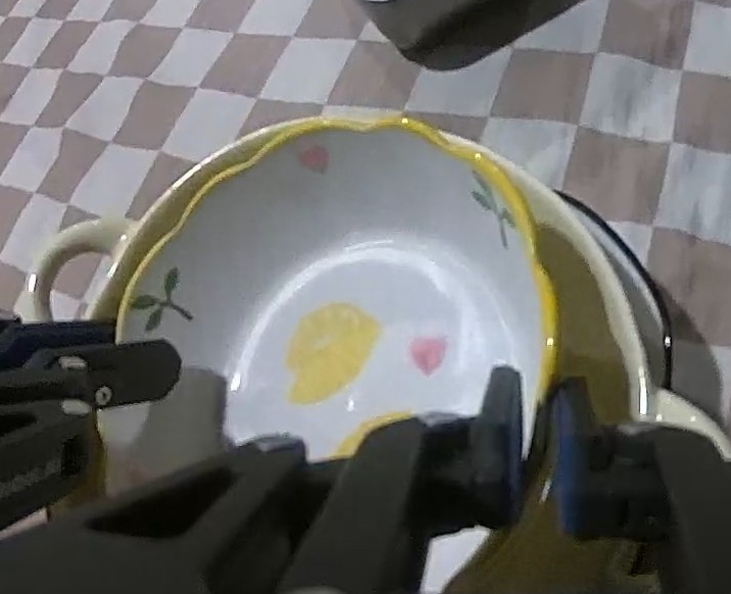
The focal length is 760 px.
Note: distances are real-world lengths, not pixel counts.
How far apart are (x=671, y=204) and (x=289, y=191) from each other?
0.14 m

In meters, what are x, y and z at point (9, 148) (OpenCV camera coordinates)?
(-0.215, -0.080, 0.409)

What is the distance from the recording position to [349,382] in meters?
0.19

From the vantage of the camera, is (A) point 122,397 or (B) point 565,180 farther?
(B) point 565,180

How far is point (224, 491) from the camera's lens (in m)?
0.09

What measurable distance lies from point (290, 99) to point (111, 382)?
0.19m

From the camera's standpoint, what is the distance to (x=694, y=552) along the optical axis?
63 mm

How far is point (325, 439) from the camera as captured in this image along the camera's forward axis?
0.629ft

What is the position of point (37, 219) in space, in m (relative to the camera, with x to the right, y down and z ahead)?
(-0.174, -0.035, 0.370)

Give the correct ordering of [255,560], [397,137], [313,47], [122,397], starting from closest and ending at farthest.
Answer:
[255,560]
[397,137]
[122,397]
[313,47]

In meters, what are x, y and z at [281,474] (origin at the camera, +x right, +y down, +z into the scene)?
(-0.010, 0.021, 0.087)

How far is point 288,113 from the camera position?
342mm

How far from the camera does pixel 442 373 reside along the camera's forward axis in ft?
0.59

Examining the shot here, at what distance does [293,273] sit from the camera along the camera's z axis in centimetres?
21.4

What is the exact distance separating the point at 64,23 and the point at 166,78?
13.1 cm

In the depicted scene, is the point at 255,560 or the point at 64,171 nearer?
the point at 255,560

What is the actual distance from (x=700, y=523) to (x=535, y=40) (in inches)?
11.30

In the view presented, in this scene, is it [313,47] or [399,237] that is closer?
[399,237]

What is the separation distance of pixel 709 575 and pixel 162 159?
1.101 feet

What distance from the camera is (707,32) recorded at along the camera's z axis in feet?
0.95

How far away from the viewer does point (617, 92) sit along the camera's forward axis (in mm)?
290

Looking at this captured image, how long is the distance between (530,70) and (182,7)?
0.22 meters

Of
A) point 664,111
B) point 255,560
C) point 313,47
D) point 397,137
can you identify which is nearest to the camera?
point 255,560
